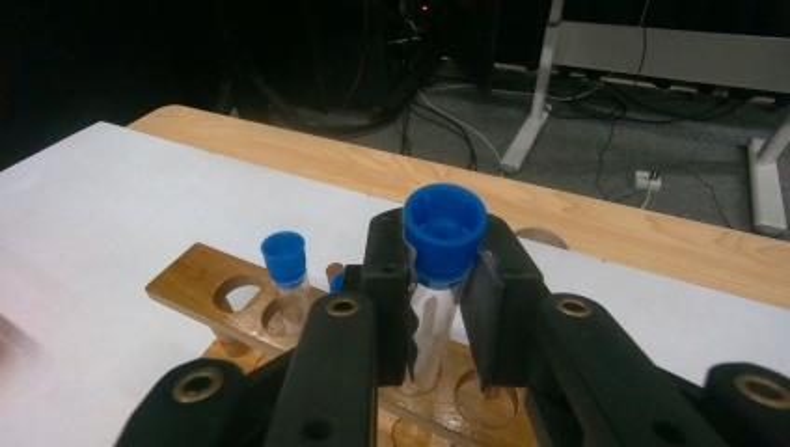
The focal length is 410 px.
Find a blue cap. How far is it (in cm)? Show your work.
Pixel: (446, 215)
Edge pixels: (446, 185), (446, 284)
Size in the image = 284 - 185 = 99 px
Actual size ~ 1.9 cm
Depth = focal length * actual size / size in the image = 410 * 1.9 / 99 = 7.9 cm
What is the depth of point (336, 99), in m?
1.57
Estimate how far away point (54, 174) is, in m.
0.43
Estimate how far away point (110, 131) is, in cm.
49.8
